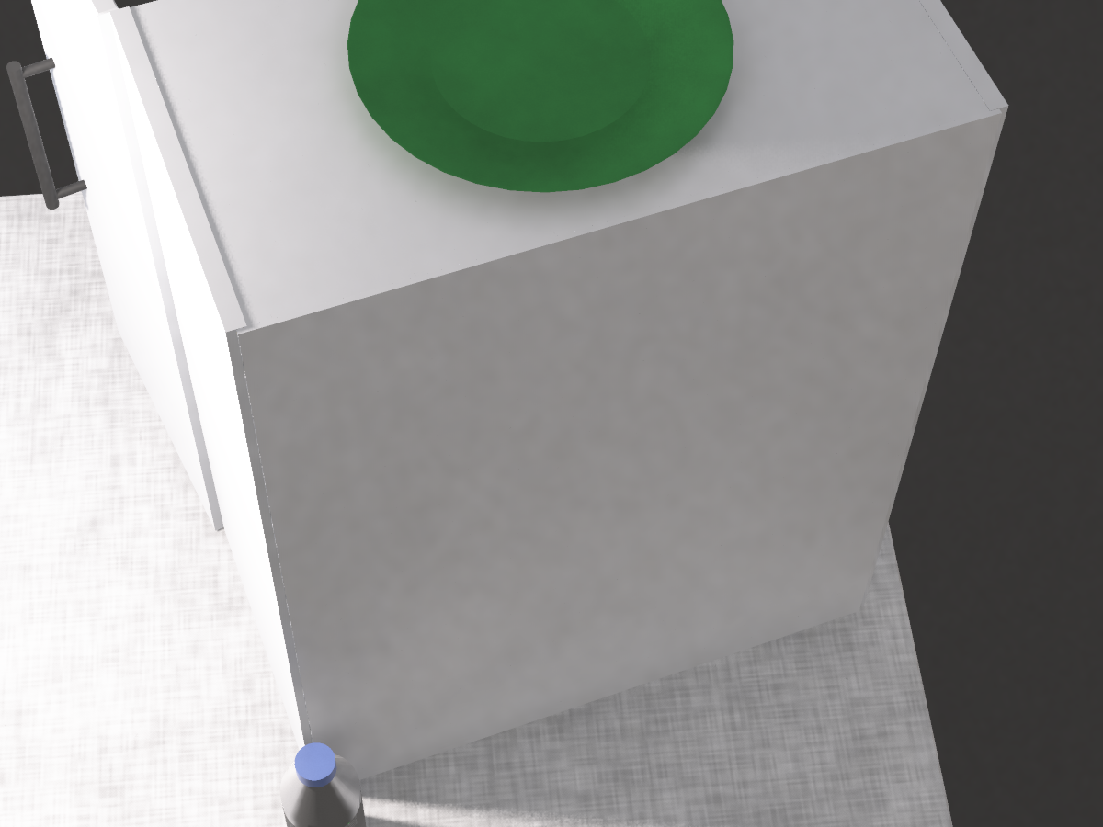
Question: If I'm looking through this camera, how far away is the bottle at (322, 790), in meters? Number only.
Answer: 1.6

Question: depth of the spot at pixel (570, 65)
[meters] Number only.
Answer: 1.3

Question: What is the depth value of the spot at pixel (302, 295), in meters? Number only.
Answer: 1.2

